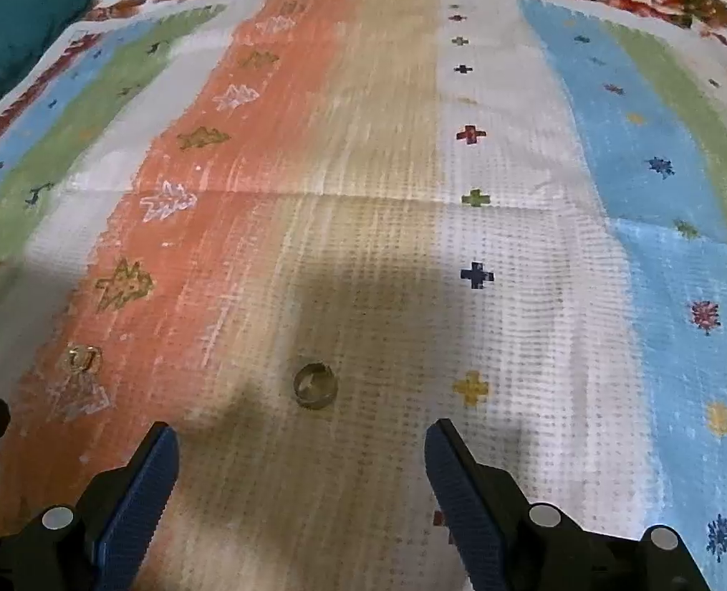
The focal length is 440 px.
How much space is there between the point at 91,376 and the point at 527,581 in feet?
0.70

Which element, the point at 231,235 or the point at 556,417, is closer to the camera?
the point at 556,417

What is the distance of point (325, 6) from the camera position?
439 millimetres

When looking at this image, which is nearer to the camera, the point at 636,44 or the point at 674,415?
the point at 674,415

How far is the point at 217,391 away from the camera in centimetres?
18.7

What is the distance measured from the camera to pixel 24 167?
1.048 feet

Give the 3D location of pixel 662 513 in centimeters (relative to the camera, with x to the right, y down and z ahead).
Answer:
(13.2, 8.9, 14.0)

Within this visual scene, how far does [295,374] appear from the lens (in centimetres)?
19.1

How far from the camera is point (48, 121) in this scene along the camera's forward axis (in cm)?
36.7

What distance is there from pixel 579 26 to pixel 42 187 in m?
0.58

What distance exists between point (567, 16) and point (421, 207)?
413 mm

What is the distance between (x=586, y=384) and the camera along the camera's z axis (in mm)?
177

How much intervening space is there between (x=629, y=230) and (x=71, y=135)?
46.2 centimetres

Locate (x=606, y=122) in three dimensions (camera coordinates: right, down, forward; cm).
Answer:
(19.3, -13.6, 28.8)

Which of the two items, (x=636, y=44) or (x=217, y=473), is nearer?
(x=217, y=473)

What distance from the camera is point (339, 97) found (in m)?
0.32

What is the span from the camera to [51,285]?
229 mm
